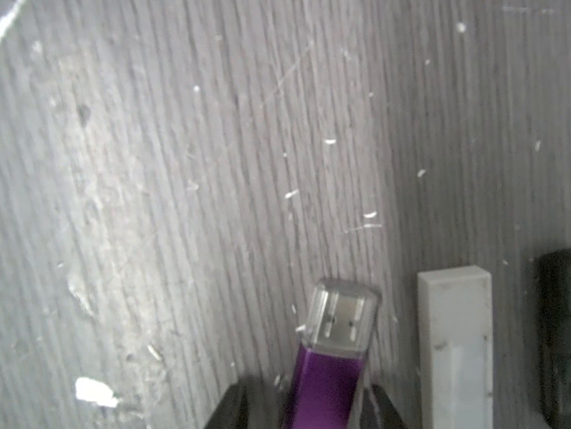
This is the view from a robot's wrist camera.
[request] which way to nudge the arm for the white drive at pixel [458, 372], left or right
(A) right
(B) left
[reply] A
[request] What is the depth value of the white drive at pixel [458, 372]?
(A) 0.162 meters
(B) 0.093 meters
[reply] B
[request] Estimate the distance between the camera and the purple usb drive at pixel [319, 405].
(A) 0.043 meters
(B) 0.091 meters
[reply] B
